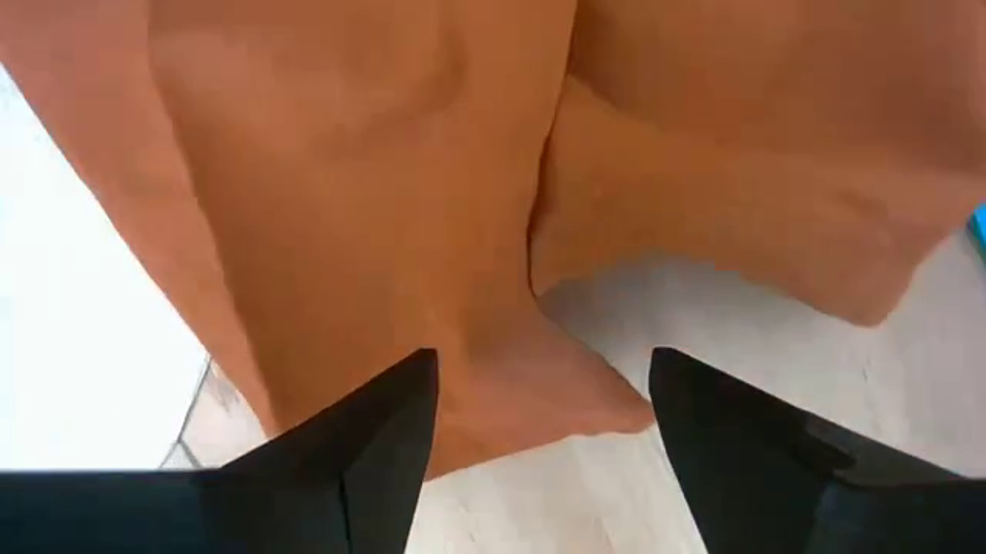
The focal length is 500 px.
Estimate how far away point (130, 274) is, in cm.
18.0
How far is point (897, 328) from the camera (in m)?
0.123
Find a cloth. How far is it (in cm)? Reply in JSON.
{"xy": [367, 163], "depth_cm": 14.6}
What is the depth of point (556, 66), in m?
0.126
